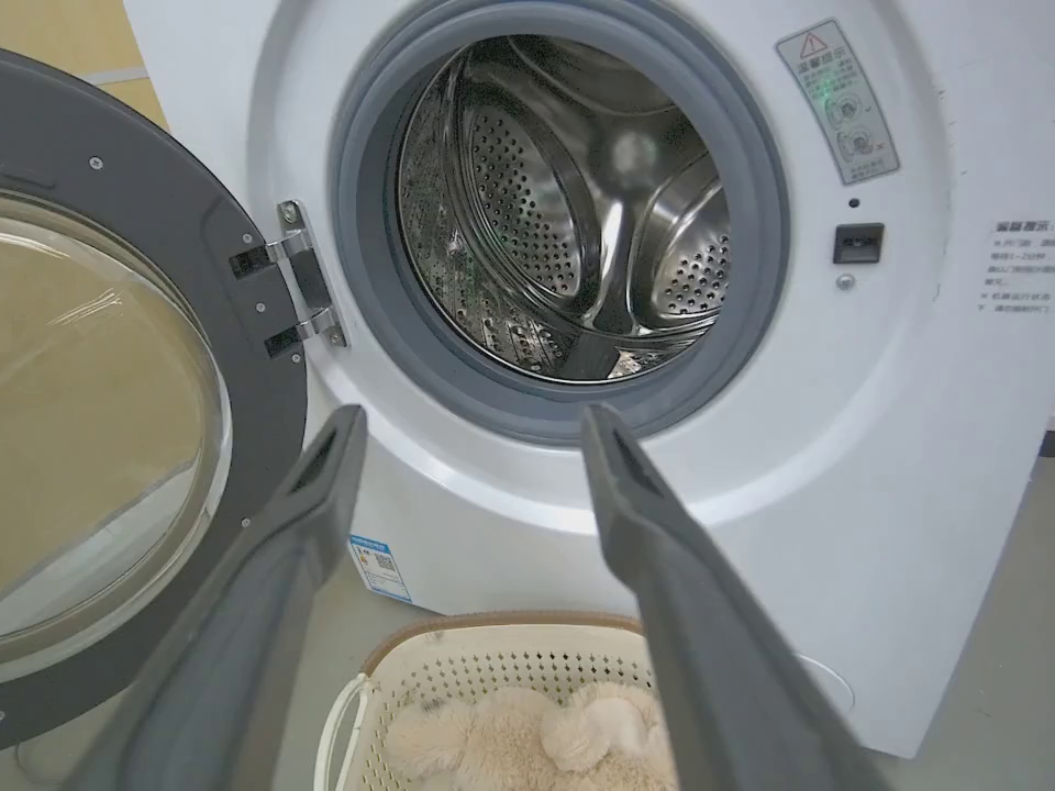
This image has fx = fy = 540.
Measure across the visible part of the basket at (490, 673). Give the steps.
Real size ≈ 27.8 cm
Edges: (319, 745), (624, 618)
Size in pixels = sqrt((624 - 319)^2 + (745 - 618)^2) = 330 px
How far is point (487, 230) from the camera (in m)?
0.78
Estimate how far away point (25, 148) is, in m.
0.32
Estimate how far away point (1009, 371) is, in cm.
26.6
